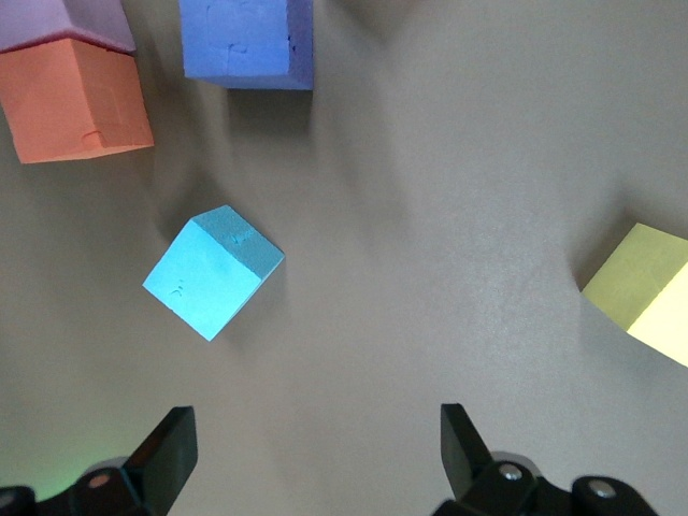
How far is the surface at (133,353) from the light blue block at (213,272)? Roughly 158 millimeters.
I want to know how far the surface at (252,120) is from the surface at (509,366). Roughly 262 millimeters.
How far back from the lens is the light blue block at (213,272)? Roughly 260 millimeters.
